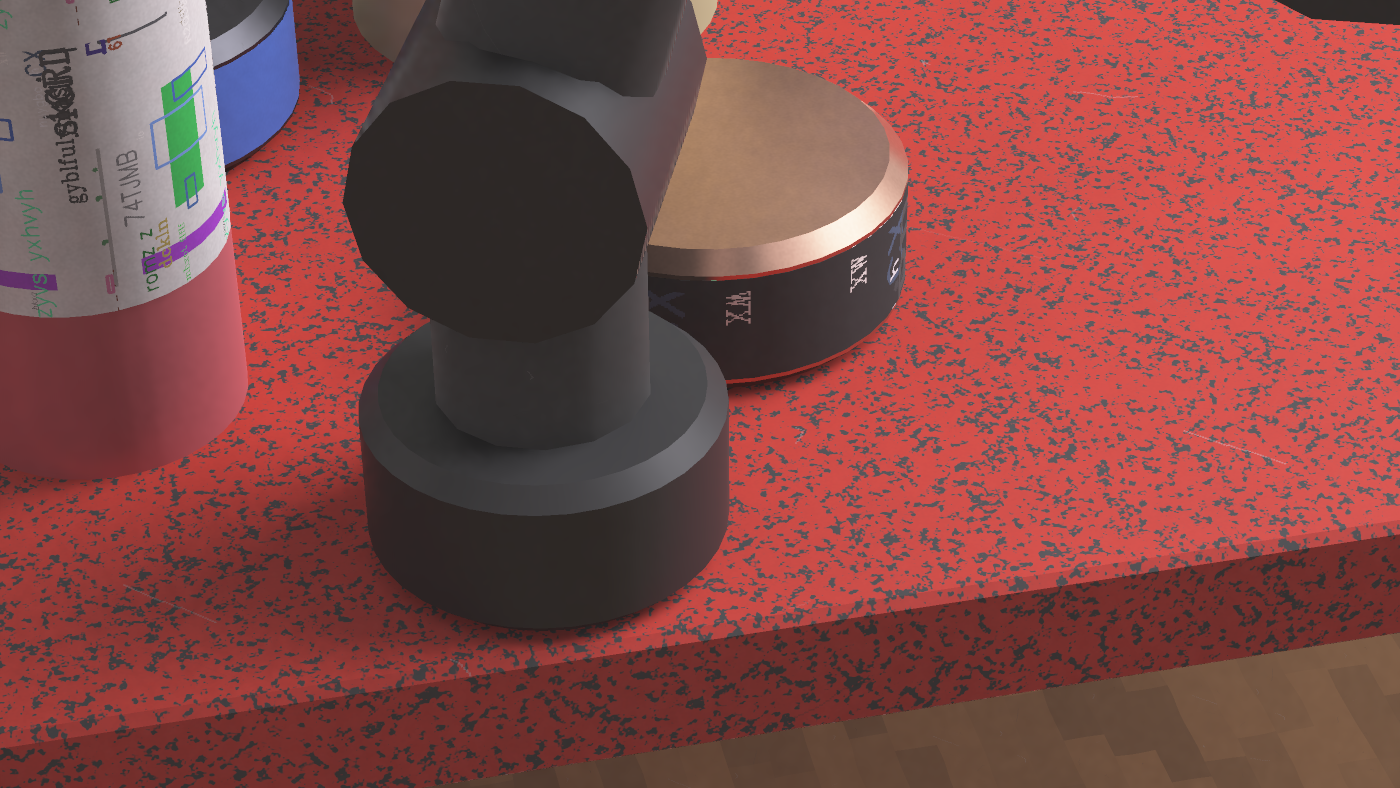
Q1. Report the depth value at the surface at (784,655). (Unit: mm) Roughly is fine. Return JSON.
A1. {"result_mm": 621}

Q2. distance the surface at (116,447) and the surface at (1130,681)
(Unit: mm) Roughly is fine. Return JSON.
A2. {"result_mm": 1355}

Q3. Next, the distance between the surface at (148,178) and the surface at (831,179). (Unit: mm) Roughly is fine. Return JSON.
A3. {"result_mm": 145}

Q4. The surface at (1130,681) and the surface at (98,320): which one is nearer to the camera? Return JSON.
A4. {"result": "surface at (98,320)"}

